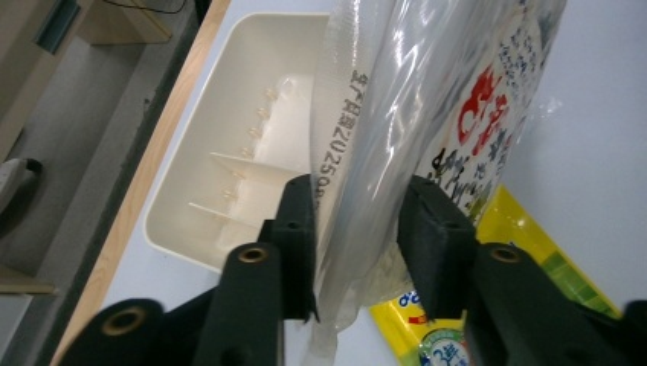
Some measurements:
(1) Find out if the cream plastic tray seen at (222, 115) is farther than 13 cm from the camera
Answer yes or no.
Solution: yes
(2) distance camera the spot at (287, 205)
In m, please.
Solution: 0.087 m
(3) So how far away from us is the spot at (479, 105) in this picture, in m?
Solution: 0.118 m
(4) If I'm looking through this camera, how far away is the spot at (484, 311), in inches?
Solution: 2.5 in
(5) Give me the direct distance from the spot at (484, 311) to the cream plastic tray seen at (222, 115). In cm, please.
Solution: 30.3 cm
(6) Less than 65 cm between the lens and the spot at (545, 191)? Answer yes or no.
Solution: yes
